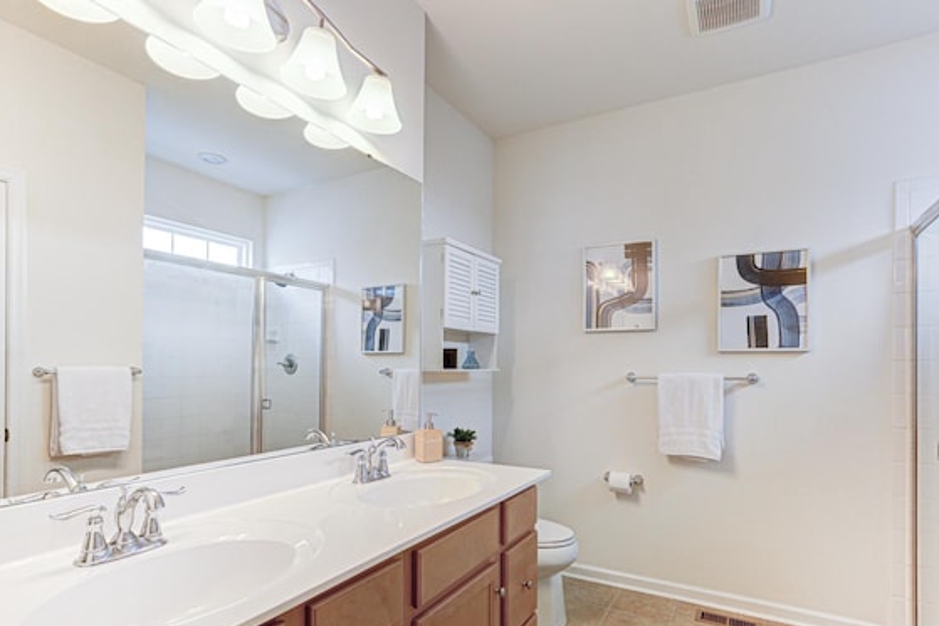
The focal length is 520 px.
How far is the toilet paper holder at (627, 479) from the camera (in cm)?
268.2
